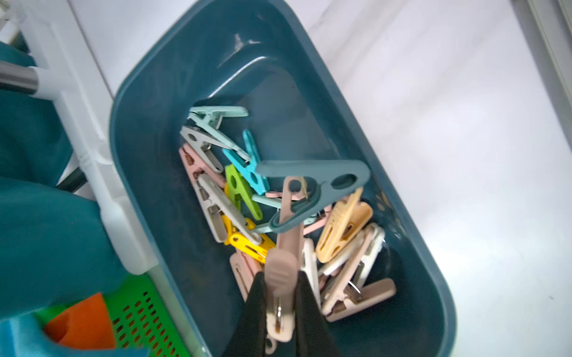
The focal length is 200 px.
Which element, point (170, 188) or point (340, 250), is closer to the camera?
point (340, 250)

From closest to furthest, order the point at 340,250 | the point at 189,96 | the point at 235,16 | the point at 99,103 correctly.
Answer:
the point at 235,16, the point at 340,250, the point at 189,96, the point at 99,103

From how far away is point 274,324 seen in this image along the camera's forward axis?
0.264ft

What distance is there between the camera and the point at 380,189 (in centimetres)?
11.0

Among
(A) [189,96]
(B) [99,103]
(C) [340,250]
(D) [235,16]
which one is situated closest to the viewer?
(D) [235,16]

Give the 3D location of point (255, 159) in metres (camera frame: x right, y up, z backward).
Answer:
(-0.021, 0.009, -0.175)

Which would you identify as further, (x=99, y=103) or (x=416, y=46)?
(x=99, y=103)

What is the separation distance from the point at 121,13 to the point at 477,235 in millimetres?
382

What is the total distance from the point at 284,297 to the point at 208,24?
0.153 meters

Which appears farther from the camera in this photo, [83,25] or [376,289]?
[83,25]

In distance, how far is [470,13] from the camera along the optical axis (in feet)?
0.447

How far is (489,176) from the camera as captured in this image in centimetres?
14.2

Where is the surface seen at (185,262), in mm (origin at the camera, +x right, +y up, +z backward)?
(-76, -69, -161)

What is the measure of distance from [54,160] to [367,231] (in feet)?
1.142

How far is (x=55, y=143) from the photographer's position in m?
0.238

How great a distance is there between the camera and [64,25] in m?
0.220

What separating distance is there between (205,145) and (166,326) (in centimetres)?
19.6

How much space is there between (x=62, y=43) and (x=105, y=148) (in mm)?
120

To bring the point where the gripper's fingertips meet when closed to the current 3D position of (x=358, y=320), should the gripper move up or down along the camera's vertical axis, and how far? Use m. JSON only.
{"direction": "down", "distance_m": 0.058}

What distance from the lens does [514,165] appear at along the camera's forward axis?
13.7cm

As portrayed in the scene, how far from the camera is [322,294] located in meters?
0.165

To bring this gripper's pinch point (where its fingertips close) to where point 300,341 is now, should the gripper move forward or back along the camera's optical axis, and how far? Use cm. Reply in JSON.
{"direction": "back", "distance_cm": 3.3}

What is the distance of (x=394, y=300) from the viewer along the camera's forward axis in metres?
0.146

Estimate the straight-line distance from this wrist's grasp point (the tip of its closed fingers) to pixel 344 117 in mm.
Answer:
84

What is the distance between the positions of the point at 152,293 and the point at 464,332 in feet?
0.976

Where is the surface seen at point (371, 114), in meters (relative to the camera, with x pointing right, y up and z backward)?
(0.073, 0.042, -0.158)

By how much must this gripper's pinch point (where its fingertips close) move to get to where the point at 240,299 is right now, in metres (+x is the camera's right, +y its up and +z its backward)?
(-0.037, -0.059, -0.089)
